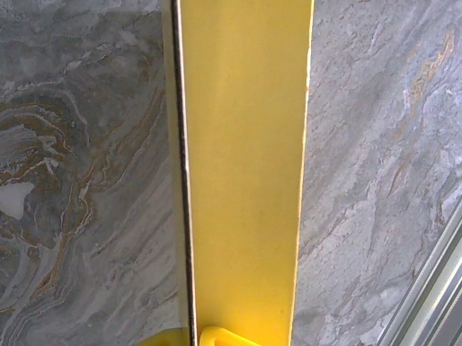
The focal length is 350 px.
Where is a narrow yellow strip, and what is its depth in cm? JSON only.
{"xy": [246, 47], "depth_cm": 7.1}
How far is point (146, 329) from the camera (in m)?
0.231
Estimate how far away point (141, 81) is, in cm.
19.0
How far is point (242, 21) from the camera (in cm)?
7.0
